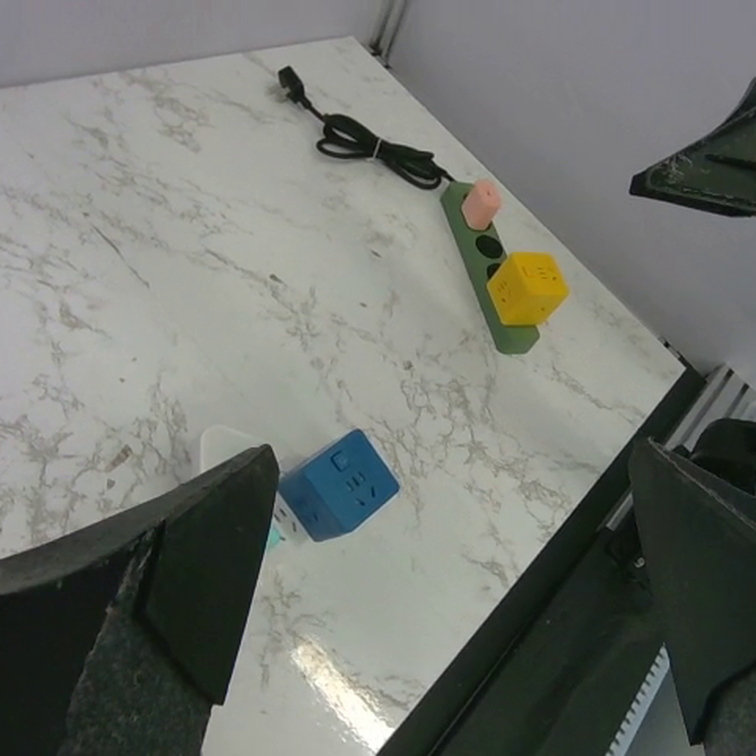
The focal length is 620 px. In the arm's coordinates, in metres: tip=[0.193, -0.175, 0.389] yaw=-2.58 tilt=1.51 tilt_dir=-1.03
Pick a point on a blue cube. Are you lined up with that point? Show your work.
Blue cube: pixel (342, 487)
Where the gripper would land if lowered straight down: (250, 697)
Error right in the image ≈ 0.030 m
Error up in the image ≈ 0.127 m
Image right, in the arm's axes = (cos(yaw), sin(yaw)) = (cos(-2.58), sin(-2.58)) = (-0.846, -0.533)
Image up, in the arm's axes = (-sin(yaw), cos(yaw)) = (0.533, -0.846)
Move = error right × image right + error up × image up = 0.030 × (-0.846, -0.533) + 0.127 × (0.533, -0.846) = (0.042, -0.123) m
Target = tip + move = (0.193, -0.175) + (0.042, -0.123) = (0.235, -0.298) m
Length of the move = √(0.042² + (-0.123)²) = 0.130 m
Lined up (within 0.02 m)? 0.130 ≥ 0.02, so no
